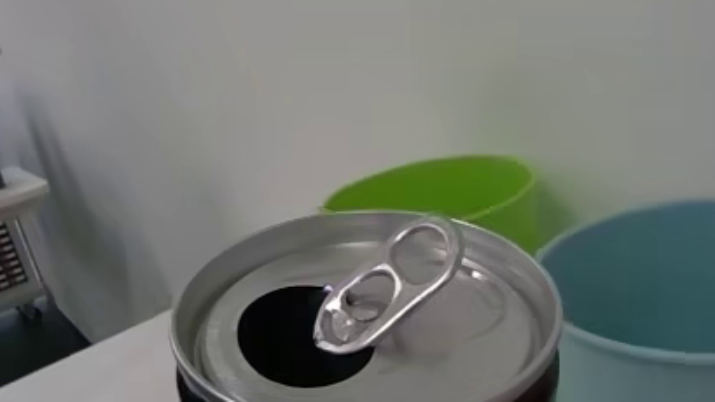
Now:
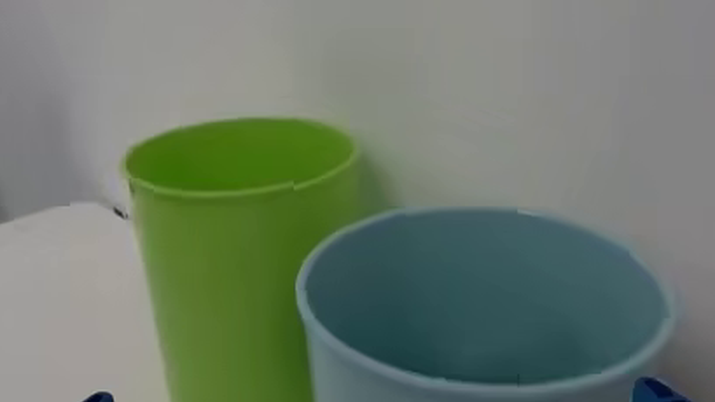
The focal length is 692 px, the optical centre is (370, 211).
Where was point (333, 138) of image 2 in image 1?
[506, 166]
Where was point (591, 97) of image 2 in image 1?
out of view
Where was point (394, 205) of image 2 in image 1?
[576, 220]
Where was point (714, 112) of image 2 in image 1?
out of view
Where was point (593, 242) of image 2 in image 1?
out of view
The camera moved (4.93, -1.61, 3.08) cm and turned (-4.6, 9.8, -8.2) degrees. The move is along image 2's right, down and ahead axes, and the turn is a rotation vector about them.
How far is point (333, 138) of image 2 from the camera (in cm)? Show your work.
Match in image 1: (506, 166)
Lens distortion: small
Corrected for the turn = (506, 166) rotated by (4.6, -9.8, 8.2) degrees = (396, 123)
Disparity in x = 396 − 333 = 63 px
Pixels from centre = 396 − 370 = 26 px
Depth = (focal length × move right − pixels from centre × move ahead) / disparity = (692 × 4.93 − 26 × 3.08) / 63 = (3411.56 − 80.08) / 63 = 3331.48 / 63 = 52.9 cm
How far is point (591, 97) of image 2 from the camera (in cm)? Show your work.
Match in image 1: out of view, so can't triangulate
Depth ≈ 37.8 cm
